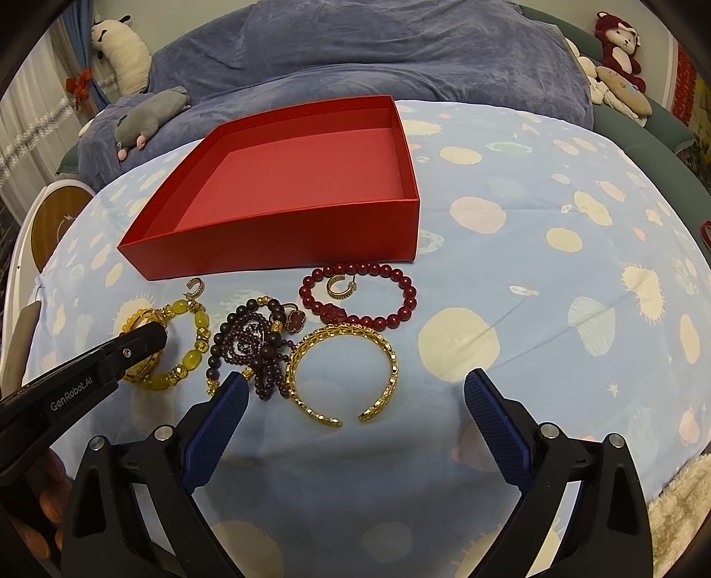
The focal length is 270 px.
The distance between the camera and point (483, 118) comes out to 0.327 m.
From the lens, point (248, 482) is about 0.112 m away.
From the lens, point (267, 227) is about 0.154 m away.
Measured from the camera, point (150, 361) is 0.152 m away.
Point (189, 301) lies at a distance from point (267, 227) of about 0.089 m.
